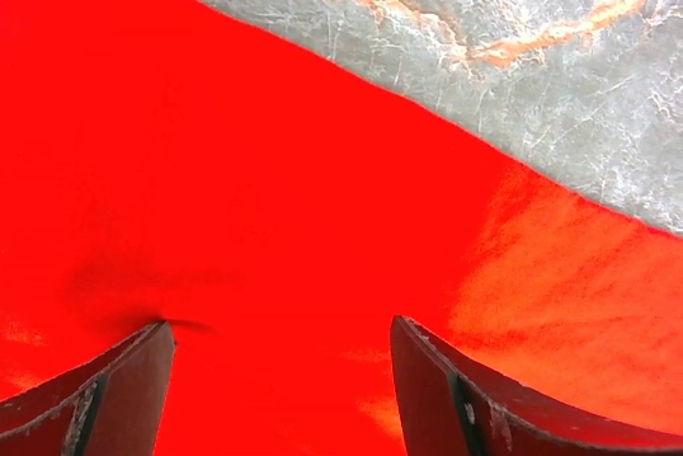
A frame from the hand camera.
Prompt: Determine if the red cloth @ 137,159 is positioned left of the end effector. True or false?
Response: True.

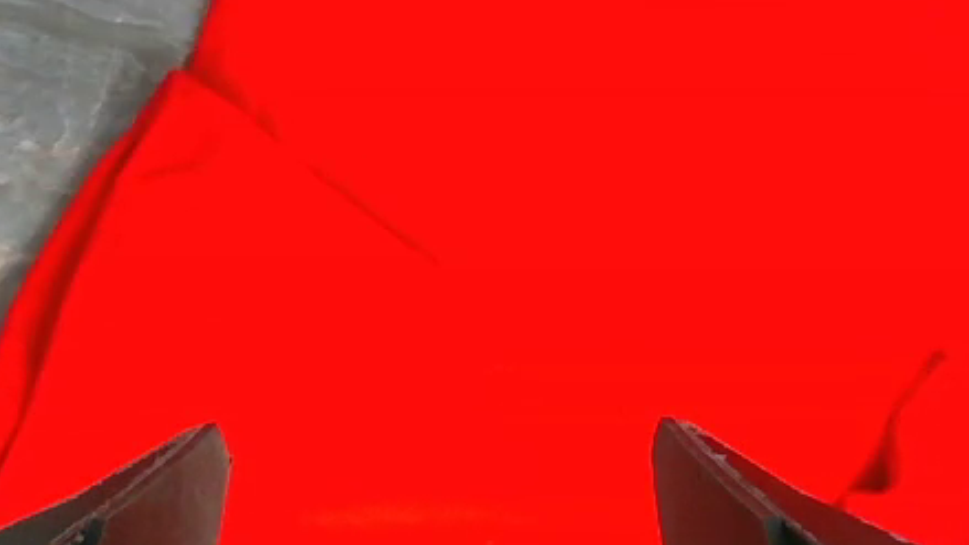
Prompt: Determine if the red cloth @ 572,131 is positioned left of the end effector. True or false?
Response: False.

